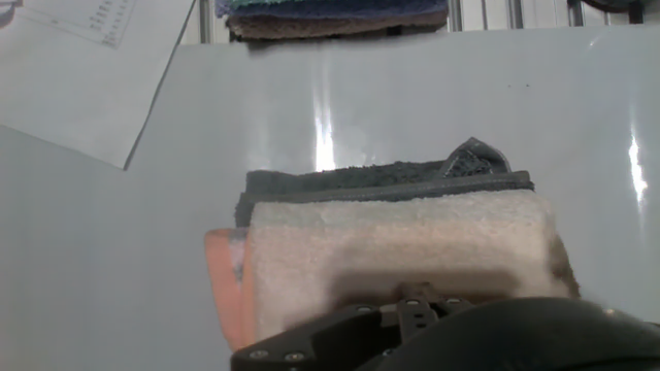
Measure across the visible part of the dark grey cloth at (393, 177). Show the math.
Real span ≈ 16.4 cm
Endpoints: (240, 197), (507, 163)
Span in pixels = √((507 - 240)² + (197 - 163)²) = 269 px
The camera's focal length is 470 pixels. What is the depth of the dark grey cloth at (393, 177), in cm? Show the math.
Depth = focal length · real span / span in pixels = 470 · 16.4 / 269 = 28.7 cm
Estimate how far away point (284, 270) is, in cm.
24.3
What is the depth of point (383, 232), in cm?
24.7
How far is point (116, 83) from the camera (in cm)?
34.1
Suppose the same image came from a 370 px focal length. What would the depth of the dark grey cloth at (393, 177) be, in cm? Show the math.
Depth = focal length · real span / span in pixels = 370 · 16.4 / 269 = 22.6 cm
